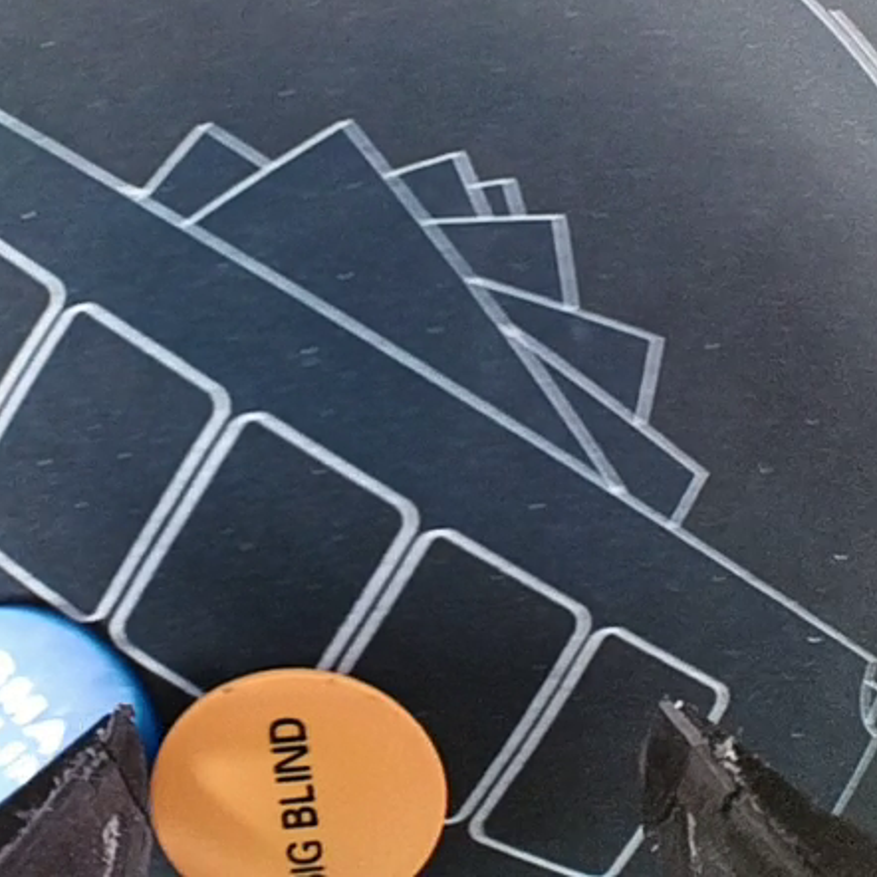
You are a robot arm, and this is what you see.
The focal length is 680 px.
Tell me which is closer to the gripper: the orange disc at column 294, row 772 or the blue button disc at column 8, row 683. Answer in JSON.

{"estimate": "orange disc"}

